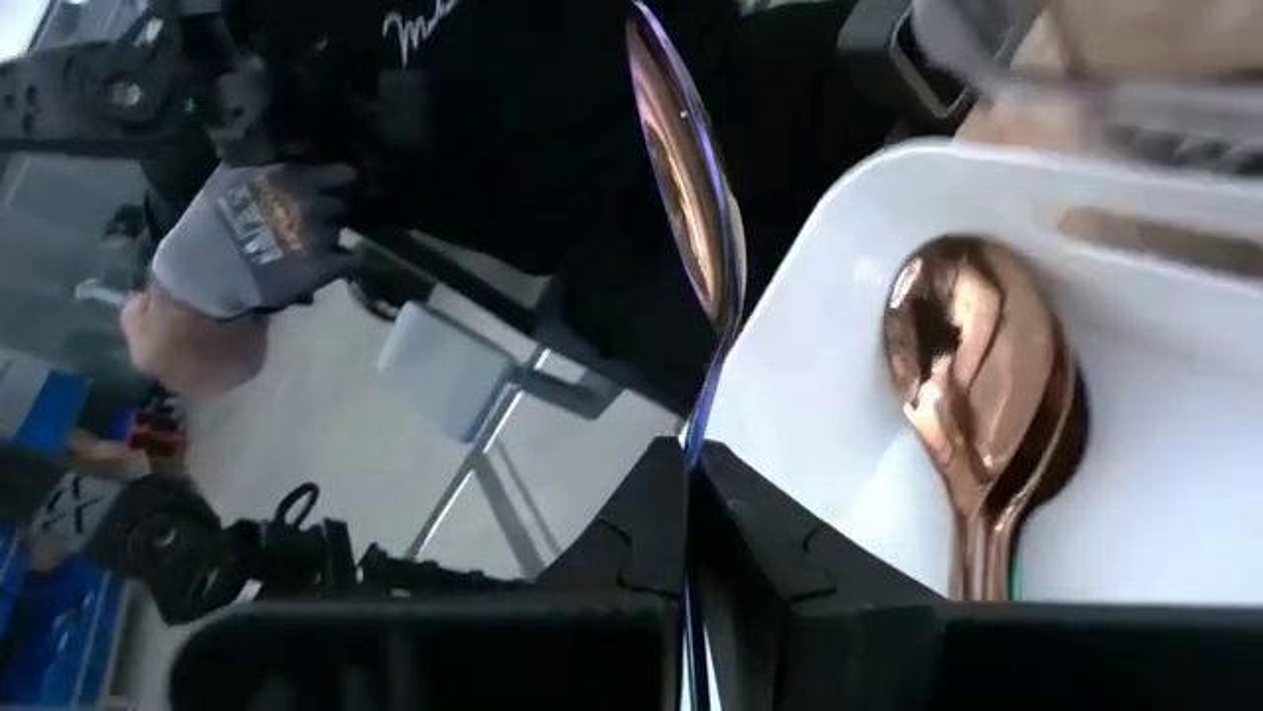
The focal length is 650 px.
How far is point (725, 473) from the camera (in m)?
0.09
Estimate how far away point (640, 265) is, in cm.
69.0
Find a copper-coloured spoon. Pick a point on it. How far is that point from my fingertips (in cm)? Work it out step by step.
Where the fingertips would meet: pixel (694, 469), depth ≈ 10.9 cm
Copper-coloured spoon: pixel (987, 403), depth ≈ 15.8 cm
Ahead = object depth − fingertip depth = 15.8 − 10.9 = 4.9 cm
Right of the fingertips ≈ 7.7 cm
Down from the fingertips ≈ -0.8 cm
Straight-line distance = √(ahead² + right² + down²) = √(4.9² + 7.7² + (-0.8)²) = 9.2 cm
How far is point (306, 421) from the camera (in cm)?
306.9
